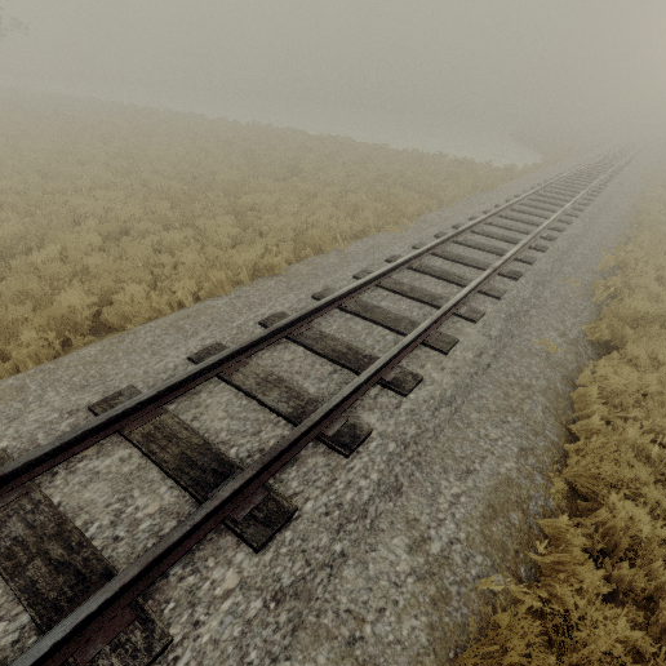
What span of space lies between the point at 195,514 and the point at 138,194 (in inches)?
480

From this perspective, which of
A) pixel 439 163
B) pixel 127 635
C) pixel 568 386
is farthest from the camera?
pixel 439 163

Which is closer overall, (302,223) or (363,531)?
(363,531)

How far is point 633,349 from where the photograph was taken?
22.1ft

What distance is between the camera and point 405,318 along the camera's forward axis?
260 inches

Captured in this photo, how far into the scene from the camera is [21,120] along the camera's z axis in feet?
72.2

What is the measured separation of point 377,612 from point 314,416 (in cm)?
179

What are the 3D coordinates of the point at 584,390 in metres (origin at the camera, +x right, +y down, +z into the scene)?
(3.54, 0.80, 5.67)

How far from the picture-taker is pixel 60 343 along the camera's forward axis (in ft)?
21.3

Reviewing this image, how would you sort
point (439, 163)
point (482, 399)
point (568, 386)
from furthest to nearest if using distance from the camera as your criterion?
point (439, 163) > point (568, 386) > point (482, 399)

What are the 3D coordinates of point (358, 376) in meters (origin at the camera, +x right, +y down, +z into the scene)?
(0.31, 0.51, 4.94)

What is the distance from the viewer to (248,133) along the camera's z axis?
2663cm

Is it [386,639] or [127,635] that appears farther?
[386,639]

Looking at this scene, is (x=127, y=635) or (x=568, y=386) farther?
(x=568, y=386)

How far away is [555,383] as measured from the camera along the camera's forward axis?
5.79 metres

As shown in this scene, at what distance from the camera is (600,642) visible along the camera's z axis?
9.77 ft

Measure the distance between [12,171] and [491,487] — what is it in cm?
1644

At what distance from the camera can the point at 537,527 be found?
405 cm

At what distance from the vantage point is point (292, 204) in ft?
41.1

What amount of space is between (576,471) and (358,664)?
10.5ft

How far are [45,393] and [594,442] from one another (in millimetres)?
6258
